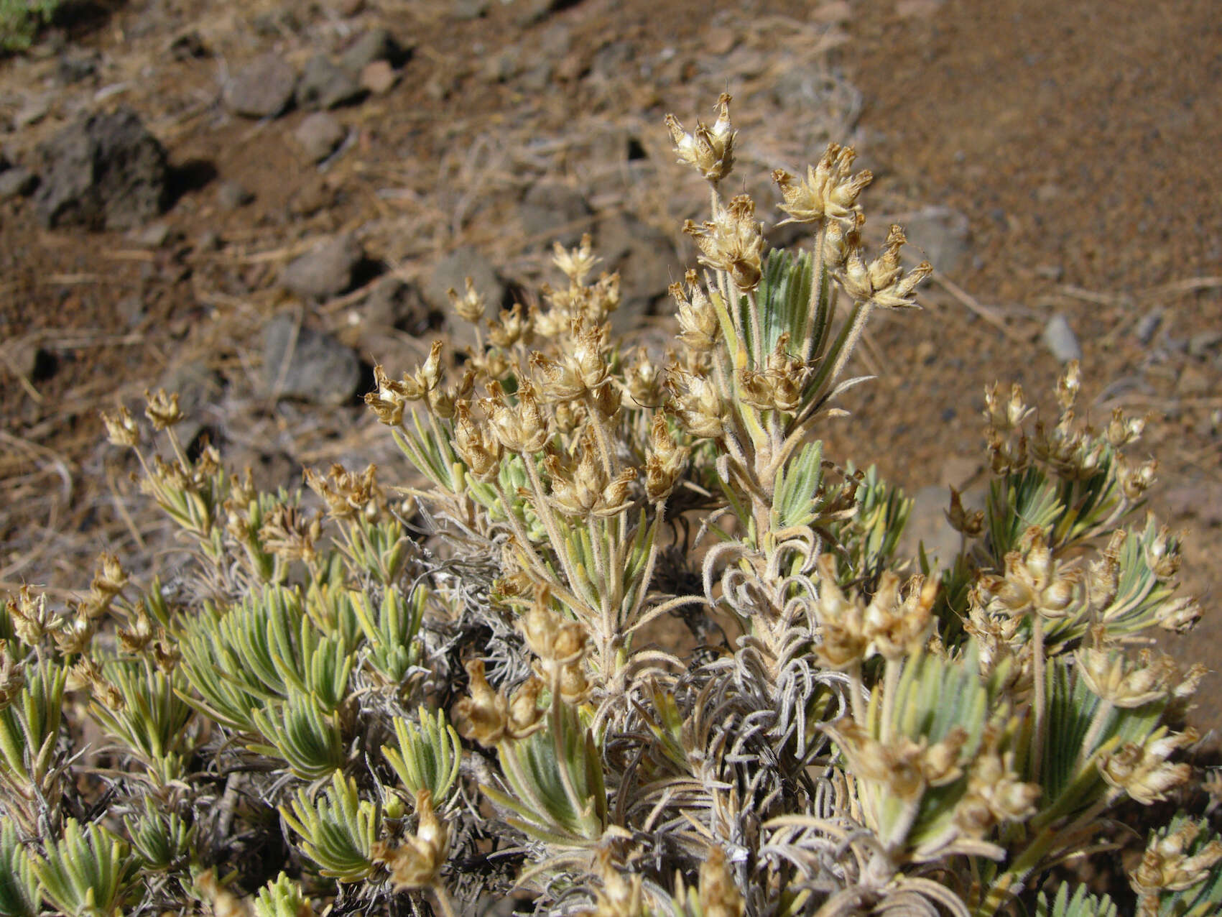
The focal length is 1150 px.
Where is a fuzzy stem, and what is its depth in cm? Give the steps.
Pixel: (1037, 692)
Opposite edges: (1037, 611), (1037, 782)
Span in the image = 782 − 611 = 171 px
True span ≈ 2.4 cm
Distance = focal length × true span ÷ span in the image = 1150 × 2.4 ÷ 171 = 16.1 cm
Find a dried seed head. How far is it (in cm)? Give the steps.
Pixel: (838, 621)
Opposite edges: (826, 554), (847, 667)
Span in the image = √((847 − 826)² + (667 − 554)²) = 115 px
True span ≈ 1.5 cm
Distance = focal length × true span ÷ span in the image = 1150 × 1.5 ÷ 115 = 15.0 cm
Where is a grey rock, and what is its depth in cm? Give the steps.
Pixel: (103, 174)
Opposite edges: (34, 200), (164, 151)
Span in the image = √((164 − 34)² + (200 − 151)²) = 139 px
True span ≈ 8.8 cm
Distance = focal length × true span ÷ span in the image = 1150 × 8.8 ÷ 139 = 72.8 cm
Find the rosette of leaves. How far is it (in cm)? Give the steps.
Pixel: (554, 782)
Opposite edges: (552, 702), (564, 846)
Span in the image = √((564 − 552)² + (846 − 702)²) = 144 px
True span ≈ 2.1 cm
Distance = focal length × true span ÷ span in the image = 1150 × 2.1 ÷ 144 = 16.8 cm
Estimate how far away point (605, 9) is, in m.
0.900
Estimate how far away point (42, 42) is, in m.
0.941
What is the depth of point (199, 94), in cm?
87.2
